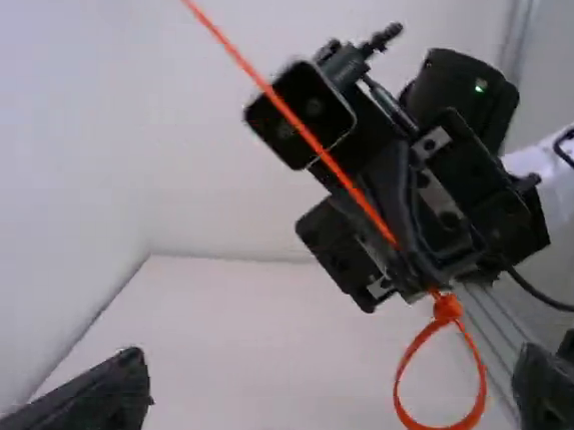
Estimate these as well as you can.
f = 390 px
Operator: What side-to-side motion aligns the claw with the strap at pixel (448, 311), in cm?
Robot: 3.8 cm right
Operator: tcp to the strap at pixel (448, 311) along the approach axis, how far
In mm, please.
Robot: About 32 mm
